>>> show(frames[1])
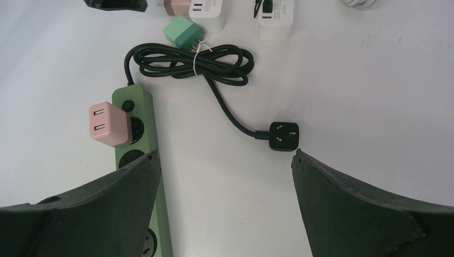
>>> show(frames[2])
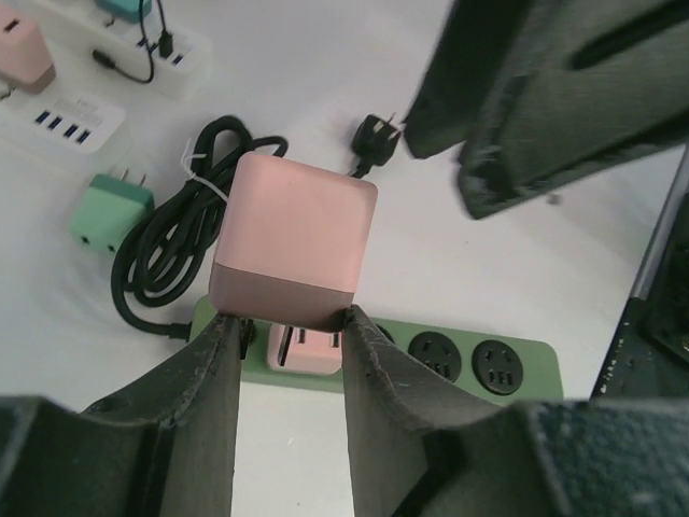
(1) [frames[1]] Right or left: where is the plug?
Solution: left
